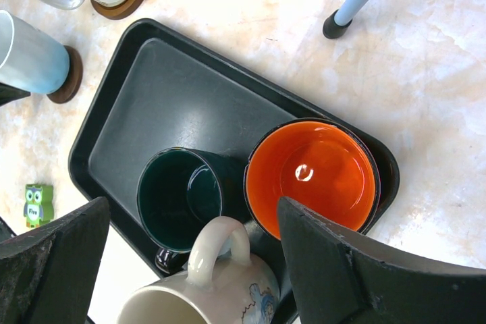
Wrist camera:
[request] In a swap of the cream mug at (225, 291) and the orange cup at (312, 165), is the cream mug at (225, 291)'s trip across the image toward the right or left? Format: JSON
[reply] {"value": "right"}
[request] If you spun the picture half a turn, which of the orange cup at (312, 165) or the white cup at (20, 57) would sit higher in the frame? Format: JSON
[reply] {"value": "the orange cup"}
